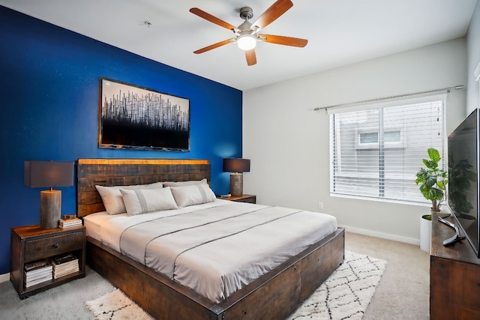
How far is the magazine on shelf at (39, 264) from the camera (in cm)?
230.5
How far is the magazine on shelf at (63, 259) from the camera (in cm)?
247.3
